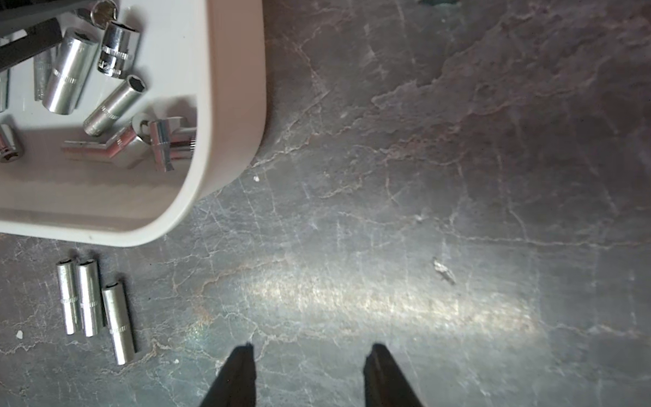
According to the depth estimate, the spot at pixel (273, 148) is 18.4 centimetres from the camera.
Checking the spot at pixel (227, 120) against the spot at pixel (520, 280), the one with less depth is the spot at pixel (227, 120).
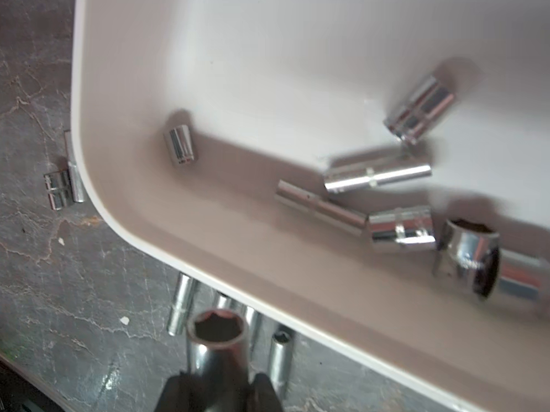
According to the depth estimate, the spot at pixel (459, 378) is 14.6 centimetres from the camera.
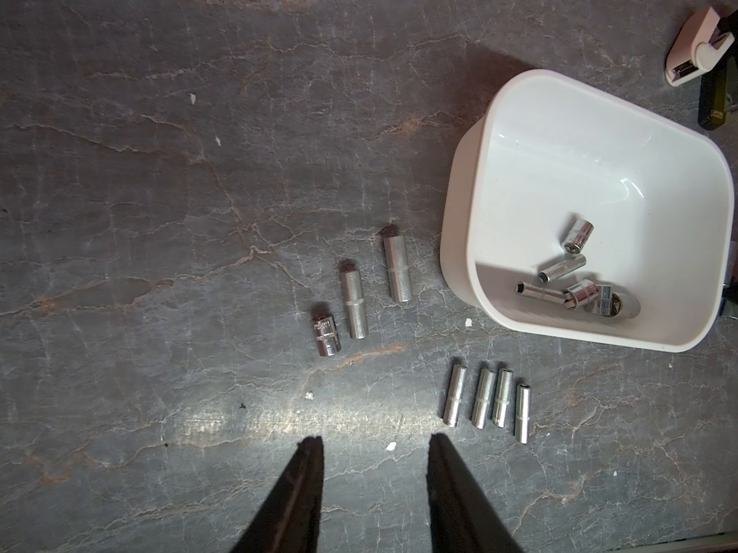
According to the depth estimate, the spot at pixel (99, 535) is 20.5 centimetres from the camera.
